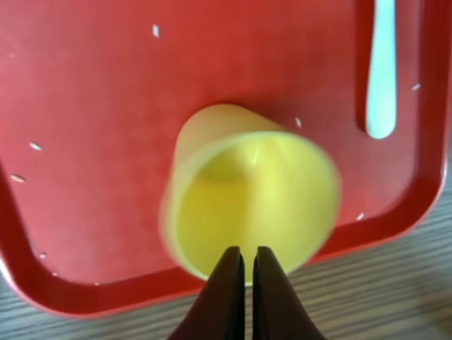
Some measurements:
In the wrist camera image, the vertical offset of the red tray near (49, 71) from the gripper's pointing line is 1.2 centimeters up.
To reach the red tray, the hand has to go left.
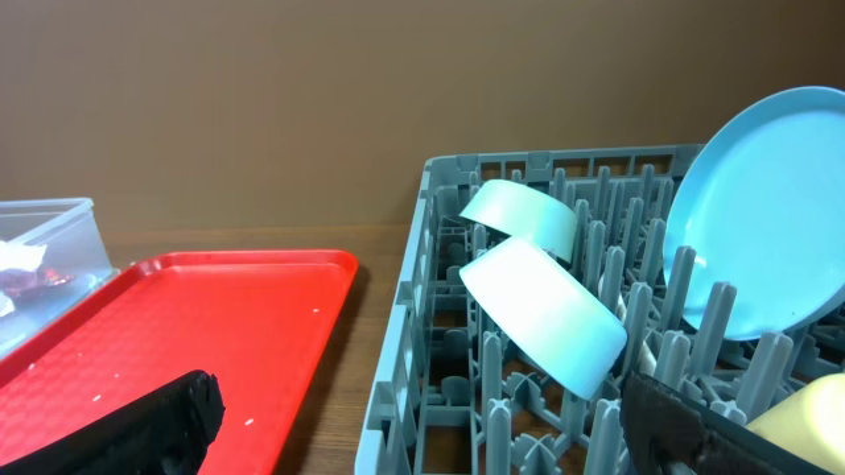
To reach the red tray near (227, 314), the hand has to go left.
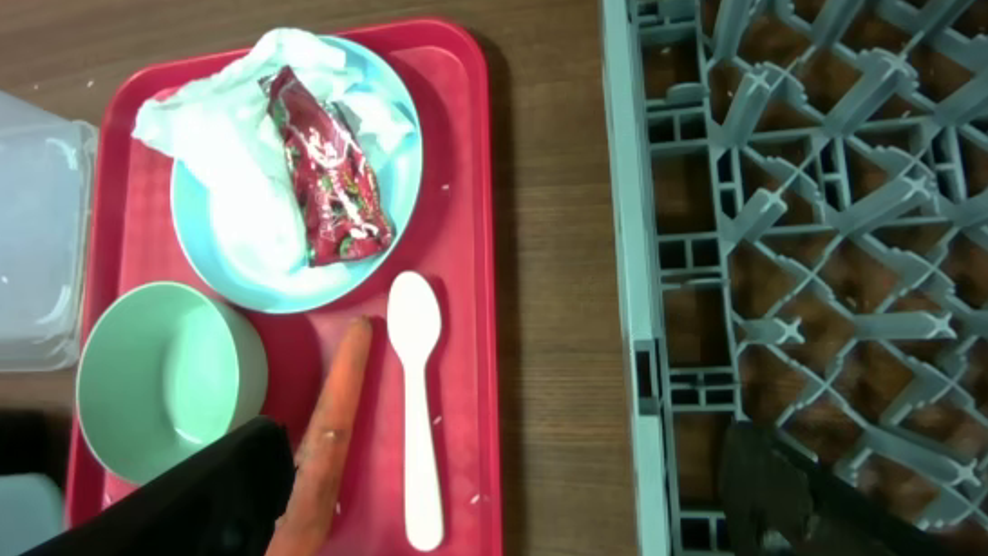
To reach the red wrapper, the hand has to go left.
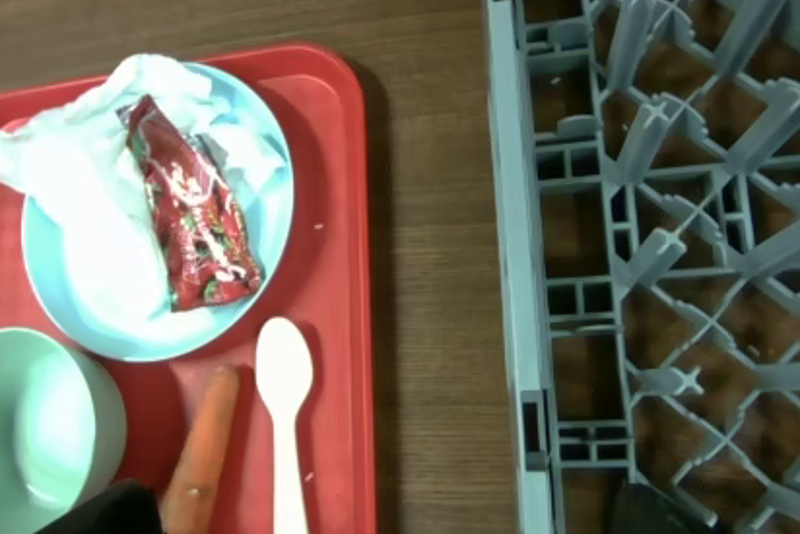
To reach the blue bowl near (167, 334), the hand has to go left.
